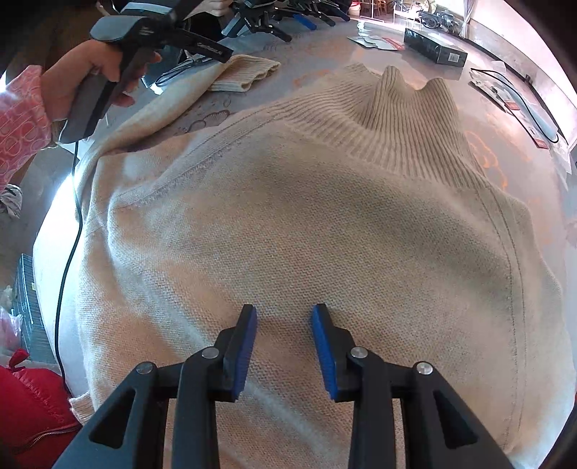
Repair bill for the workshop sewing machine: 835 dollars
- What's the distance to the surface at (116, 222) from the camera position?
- 14.8 cm
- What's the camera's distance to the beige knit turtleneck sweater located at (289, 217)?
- 12.5 cm
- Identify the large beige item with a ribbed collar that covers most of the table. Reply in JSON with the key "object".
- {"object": "sweater"}
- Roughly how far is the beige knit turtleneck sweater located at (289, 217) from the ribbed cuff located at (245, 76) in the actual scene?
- 20.6 cm
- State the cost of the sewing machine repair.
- 835 dollars
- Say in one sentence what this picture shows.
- The picture shows a beige sweater laid out on a table in front of a black two-fingered gripper, while a person holds a black device nearby.
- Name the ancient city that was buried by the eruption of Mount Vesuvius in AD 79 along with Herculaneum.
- The city was Pompeii.
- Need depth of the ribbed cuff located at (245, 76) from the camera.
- 19.8 cm
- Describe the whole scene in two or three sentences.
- A beige knit garment is spread over a shiny light-coloured table, with two black gripper fingers reaching in from the bottom of the view. At the upper left, a hand with a pink patterned sleeve holds a black handheld device with a cable. Papers, a small black box and dark cables lie toward the back of the table.
